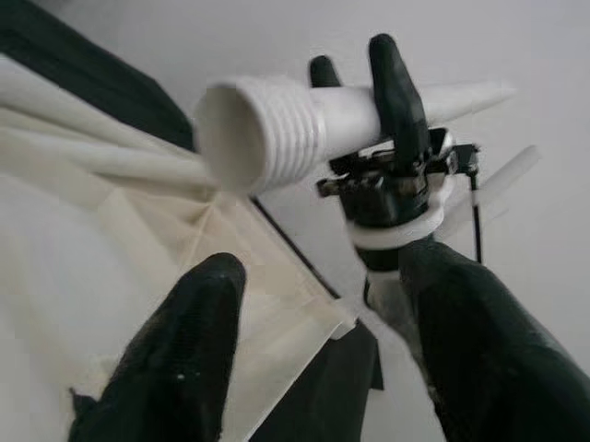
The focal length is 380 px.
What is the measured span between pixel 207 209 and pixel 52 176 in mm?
216

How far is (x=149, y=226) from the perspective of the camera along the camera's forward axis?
0.38 metres

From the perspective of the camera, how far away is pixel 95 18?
923 mm

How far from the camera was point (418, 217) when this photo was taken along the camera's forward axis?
221 millimetres

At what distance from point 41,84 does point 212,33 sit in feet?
2.10

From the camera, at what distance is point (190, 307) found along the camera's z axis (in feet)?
0.23

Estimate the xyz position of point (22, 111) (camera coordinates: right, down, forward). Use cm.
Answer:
(-22.6, -9.1, 30.6)

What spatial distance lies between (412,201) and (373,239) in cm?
3.5

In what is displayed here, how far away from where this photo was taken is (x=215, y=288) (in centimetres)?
7.7

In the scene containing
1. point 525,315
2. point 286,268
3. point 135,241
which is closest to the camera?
point 525,315

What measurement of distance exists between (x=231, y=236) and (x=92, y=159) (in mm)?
215

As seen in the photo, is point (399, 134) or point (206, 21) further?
point (206, 21)

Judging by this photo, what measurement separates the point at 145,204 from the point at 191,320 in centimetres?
35.4

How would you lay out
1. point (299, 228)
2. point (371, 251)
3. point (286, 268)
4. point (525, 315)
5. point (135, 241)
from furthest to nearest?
point (299, 228) → point (286, 268) → point (135, 241) → point (371, 251) → point (525, 315)

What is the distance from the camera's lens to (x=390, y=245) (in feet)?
0.75

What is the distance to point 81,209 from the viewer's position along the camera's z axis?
0.33 metres

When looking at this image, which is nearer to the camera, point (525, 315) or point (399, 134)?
point (525, 315)

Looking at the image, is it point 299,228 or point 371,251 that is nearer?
point 371,251

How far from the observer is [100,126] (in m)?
0.39

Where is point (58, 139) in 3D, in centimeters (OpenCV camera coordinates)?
(-21.1, -7.3, 32.9)

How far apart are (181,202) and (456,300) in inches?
17.39

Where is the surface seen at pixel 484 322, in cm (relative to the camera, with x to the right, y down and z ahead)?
(3.2, 1.7, 6.3)

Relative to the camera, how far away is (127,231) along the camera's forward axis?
1.144ft
